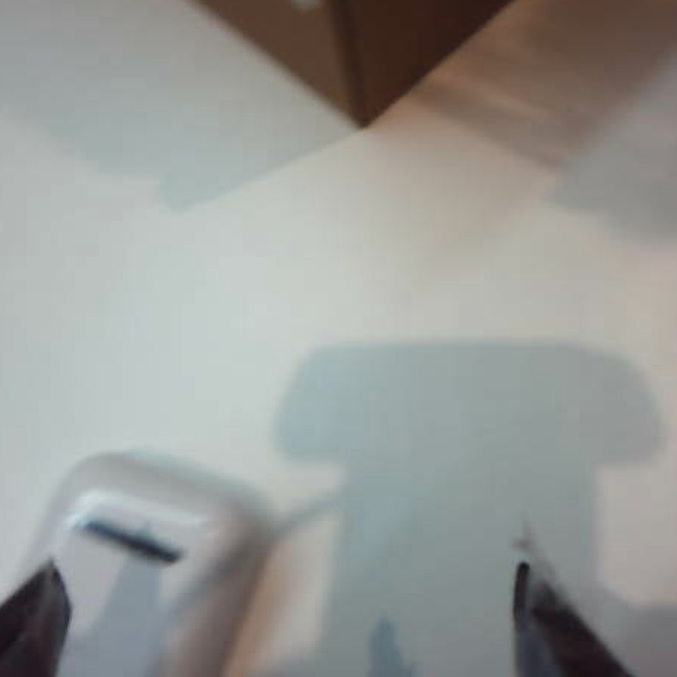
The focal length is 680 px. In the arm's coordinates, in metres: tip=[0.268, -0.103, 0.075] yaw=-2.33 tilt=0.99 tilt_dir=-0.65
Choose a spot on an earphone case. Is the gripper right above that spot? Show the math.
Earphone case: at (144, 557)
Going straight down, the gripper lands at: (346, 619)
Error right in the picture ≈ -0.037 m
Error up in the picture ≈ 0.009 m
Picture right, in the arm's axes = (cos(yaw), sin(yaw)) = (cos(-2.33), sin(-2.33)) = (-0.688, -0.725)
Picture up, in the arm's axes = (-sin(yaw), cos(yaw)) = (0.725, -0.688)
Move = error right * picture right + error up * picture up = -0.037 * (-0.688, -0.725) + 0.009 * (0.725, -0.688) = (0.032, 0.021) m
New position = tip + move = (0.268, -0.103) + (0.032, 0.021) = (0.300, -0.082) m
Distance to move = sqrt(0.032^2 + 0.021^2) = 0.038 m
Lined up (within 0.02 m)? 0.038 >= 0.02, so no
